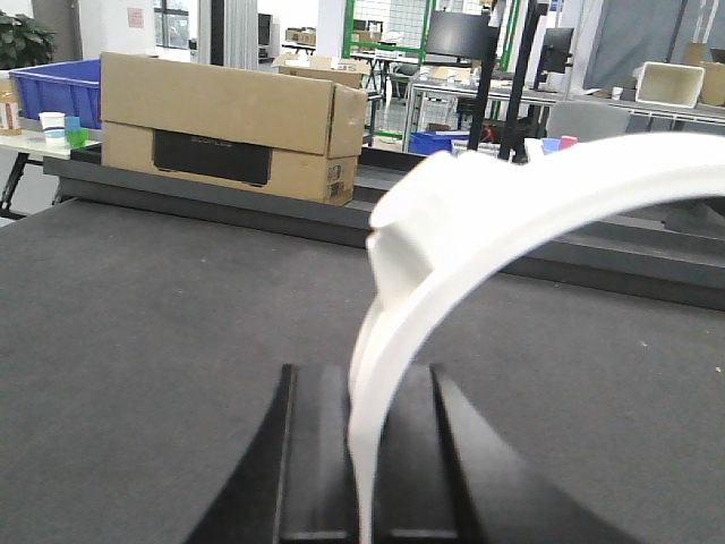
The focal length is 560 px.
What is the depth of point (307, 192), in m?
1.048
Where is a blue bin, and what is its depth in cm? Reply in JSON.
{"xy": [66, 87], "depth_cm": 168.9}
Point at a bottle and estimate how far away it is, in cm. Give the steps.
Position in the image: (8, 96)
Endpoints: (10, 79), (10, 134)
Apparent span = 134 − 79 = 55 px
Actual span ≈ 15.7 cm
Depth = focal length × actual span ÷ apparent span = 560 × 15.7 ÷ 55 = 159.9 cm
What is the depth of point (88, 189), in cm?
112.5
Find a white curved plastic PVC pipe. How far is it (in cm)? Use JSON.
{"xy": [471, 212], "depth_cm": 8.7}
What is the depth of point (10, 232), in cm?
96.9
